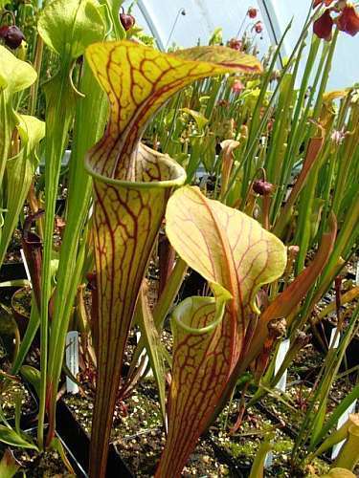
**Which is at less depth: the pitcher mouth opening at [160, 161] or the white plant tag at [72, 359]?**
The pitcher mouth opening.

**What's the distance between the pitcher mouth opening at [160, 161] and the white plant tag at [72, 359]? Measure in m. A rough figure will do.**
Around 0.39 m.

**Can u tell how long the pitcher mouth opening at [160, 161] is
Measure in m. A rough figure will do.**
Around 0.08 m.

